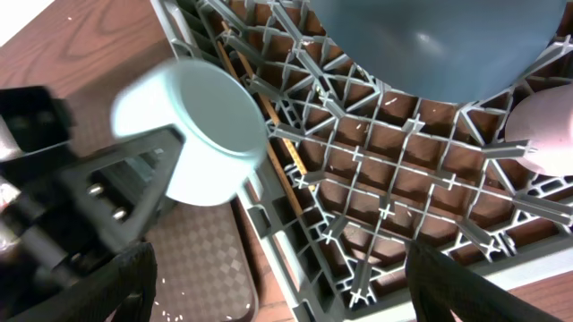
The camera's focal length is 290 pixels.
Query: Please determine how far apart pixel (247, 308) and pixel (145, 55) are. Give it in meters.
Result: As the crow flies, pixel (247, 308) to pixel (145, 55) is 0.385 m.
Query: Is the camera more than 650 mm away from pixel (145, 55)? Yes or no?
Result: no
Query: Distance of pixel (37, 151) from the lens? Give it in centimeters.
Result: The camera is separated from pixel (37, 151) by 19.5 cm.
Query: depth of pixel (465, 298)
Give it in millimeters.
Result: The camera is separated from pixel (465, 298) by 70 mm.
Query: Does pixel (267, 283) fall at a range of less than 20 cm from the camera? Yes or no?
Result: no
